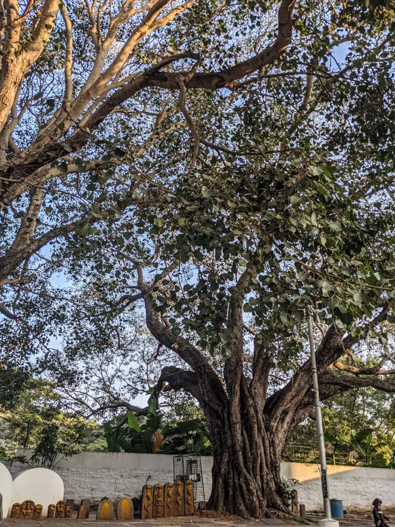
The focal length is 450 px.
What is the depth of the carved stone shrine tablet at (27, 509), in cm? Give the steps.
Opposite edges: (27, 500), (27, 519)
Actual span ≈ 32.2 cm
Apparent span = 519 - 500 = 19 px
Depth = focal length * actual span / apparent span = 450 * 32.2 / 19 = 762.6 cm
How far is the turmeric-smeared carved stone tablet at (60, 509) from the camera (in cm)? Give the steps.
Opposite edges: (61, 500), (59, 518)
Actual span ≈ 30.4 cm
Apparent span = sqrt((61 - 59)^2 + (518 - 500)^2) = 18 px
Depth = focal length * actual span / apparent span = 450 * 30.4 / 18 = 760.0 cm
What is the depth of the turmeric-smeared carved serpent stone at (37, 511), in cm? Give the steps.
Opposite edges: (38, 504), (36, 519)
Actual span ≈ 25.8 cm
Apparent span = sqrt((38 - 36)^2 + (519 - 504)^2) = 15 px
Depth = focal length * actual span / apparent span = 450 * 25.8 / 15 = 774.0 cm
